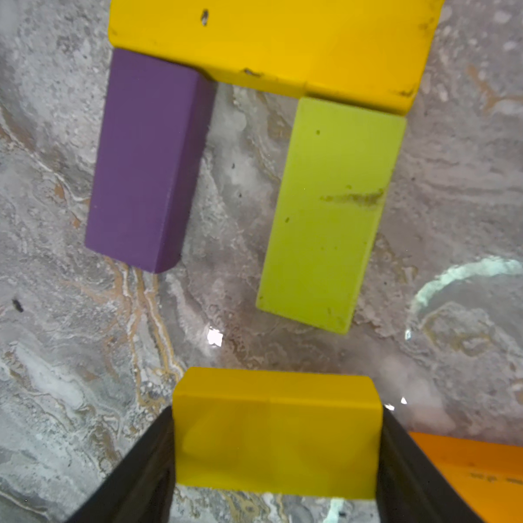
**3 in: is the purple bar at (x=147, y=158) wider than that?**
no

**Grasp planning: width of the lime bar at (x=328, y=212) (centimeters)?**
roughly 3.0 cm

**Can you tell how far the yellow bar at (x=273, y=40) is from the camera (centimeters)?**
roughly 7.9 cm

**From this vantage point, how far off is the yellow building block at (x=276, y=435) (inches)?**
roughly 3.3 in

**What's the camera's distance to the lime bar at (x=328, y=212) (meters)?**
roughly 0.085 m

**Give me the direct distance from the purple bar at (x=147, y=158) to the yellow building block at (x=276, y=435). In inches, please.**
roughly 3.4 in

